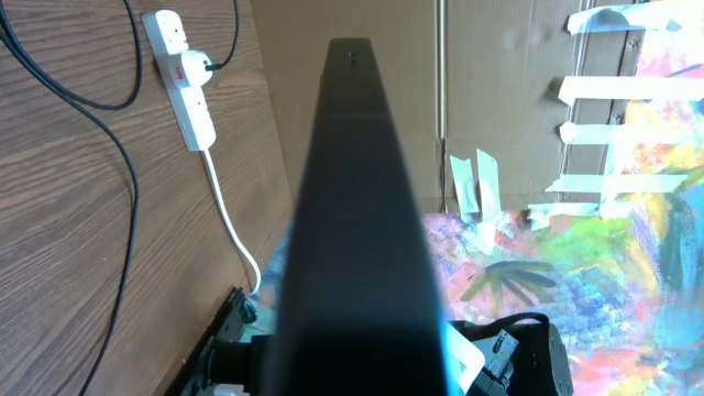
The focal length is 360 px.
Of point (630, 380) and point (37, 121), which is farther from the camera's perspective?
point (630, 380)

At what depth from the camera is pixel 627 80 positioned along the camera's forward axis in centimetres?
81.8

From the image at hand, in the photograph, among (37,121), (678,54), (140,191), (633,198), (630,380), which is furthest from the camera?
(630,380)

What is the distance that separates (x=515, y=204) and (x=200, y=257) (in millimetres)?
809

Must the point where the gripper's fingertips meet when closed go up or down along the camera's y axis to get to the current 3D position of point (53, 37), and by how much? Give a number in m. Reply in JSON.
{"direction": "up", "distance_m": 0.201}

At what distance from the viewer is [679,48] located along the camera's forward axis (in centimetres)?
77.6

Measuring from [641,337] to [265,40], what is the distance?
56.30 inches

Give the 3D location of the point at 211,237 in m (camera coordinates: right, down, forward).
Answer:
(-0.254, 0.069, 0.641)

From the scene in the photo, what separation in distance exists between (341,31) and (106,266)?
0.693 m

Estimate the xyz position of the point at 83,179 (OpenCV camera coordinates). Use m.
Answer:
(-0.302, -0.021, 0.395)

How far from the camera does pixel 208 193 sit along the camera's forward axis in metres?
0.635

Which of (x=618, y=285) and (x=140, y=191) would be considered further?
(x=618, y=285)

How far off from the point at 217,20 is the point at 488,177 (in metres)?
0.745

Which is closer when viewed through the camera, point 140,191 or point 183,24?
point 140,191

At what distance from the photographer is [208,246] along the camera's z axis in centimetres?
62.8

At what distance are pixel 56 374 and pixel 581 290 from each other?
4.065 ft

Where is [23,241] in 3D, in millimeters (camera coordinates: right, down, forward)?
(-310, 40, 333)

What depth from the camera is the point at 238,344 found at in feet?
1.851

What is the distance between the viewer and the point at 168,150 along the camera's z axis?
0.536 meters

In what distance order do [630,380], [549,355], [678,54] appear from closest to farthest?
[549,355]
[678,54]
[630,380]

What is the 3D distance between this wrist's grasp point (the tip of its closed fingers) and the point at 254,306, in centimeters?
68.5

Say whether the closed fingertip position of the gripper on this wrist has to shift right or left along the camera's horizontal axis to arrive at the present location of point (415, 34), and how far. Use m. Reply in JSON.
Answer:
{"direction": "right", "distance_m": 0.145}

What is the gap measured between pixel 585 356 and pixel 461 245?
2.051ft

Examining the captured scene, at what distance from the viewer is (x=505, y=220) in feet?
3.330

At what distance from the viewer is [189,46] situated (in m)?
0.600

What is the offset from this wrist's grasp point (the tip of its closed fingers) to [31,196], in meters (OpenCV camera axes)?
(-0.309, -0.036, 0.246)

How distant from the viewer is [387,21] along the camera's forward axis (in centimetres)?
82.4
